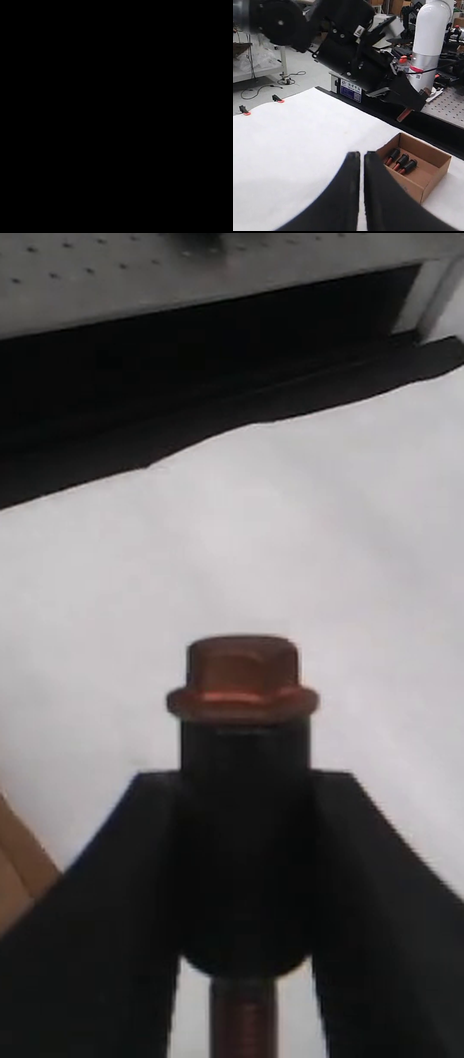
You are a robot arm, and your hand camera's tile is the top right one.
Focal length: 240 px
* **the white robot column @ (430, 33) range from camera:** 0.72 metres
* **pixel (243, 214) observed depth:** 0.49 metres
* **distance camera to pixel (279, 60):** 2.93 metres
